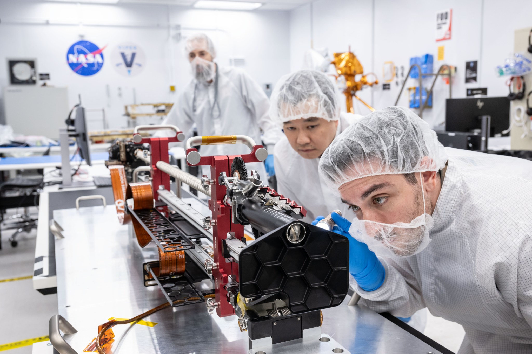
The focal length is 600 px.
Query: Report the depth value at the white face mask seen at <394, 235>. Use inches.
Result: The white face mask seen at <394, 235> sits about 39.4 inches away.
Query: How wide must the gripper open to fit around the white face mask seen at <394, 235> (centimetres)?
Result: Looks like 14.5 centimetres.
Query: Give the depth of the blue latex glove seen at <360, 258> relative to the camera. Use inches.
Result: Its depth is about 40.0 inches.
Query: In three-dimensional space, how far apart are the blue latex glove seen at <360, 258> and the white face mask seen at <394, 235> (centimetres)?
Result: They're about 7.0 centimetres apart.
